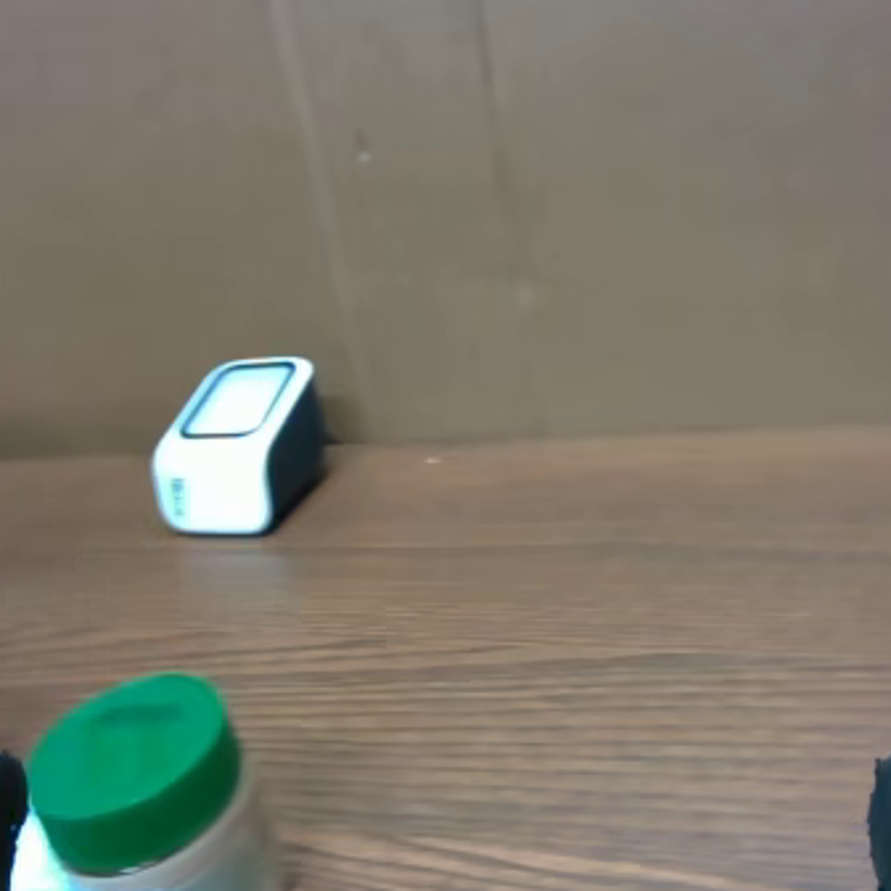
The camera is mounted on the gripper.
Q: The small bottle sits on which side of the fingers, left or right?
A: left
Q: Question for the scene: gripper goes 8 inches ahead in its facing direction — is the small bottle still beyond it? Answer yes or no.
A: No
